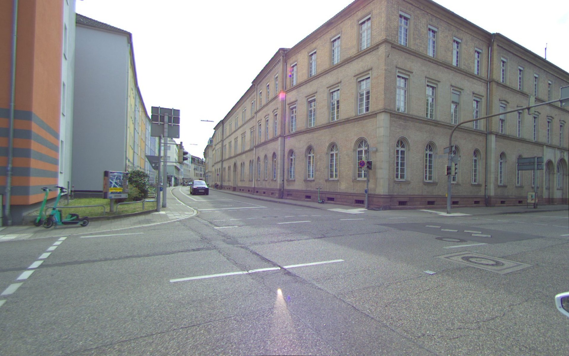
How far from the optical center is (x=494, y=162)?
2480 centimetres

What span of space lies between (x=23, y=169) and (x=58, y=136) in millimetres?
6001

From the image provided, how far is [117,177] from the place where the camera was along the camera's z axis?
453 inches

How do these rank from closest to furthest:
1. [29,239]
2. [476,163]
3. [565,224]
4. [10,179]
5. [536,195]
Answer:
[29,239]
[10,179]
[565,224]
[476,163]
[536,195]

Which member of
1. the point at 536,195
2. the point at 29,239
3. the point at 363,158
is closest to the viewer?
the point at 29,239

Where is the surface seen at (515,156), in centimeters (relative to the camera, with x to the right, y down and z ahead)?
(2028, -202, 2587)

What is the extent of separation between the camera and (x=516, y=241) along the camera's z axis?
780cm

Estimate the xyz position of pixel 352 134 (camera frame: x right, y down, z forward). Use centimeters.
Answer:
(458, -306, 2024)

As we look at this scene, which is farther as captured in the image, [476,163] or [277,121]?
[277,121]

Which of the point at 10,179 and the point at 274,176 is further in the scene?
the point at 274,176

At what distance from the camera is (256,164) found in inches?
1424

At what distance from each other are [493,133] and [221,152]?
48.4 m

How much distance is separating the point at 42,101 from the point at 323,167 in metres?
17.1

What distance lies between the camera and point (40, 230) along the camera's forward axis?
8.31m

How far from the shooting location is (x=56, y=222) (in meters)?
8.91

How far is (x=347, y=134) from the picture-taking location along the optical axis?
20.8 meters

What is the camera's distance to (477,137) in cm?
2393

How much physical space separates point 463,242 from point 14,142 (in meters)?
13.2

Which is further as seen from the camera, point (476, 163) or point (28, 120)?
point (476, 163)

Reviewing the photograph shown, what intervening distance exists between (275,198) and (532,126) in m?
26.6

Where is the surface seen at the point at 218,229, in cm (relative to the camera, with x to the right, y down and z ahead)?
(-206, 143, 879)

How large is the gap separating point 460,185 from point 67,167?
27.0m

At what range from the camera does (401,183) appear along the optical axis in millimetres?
19102
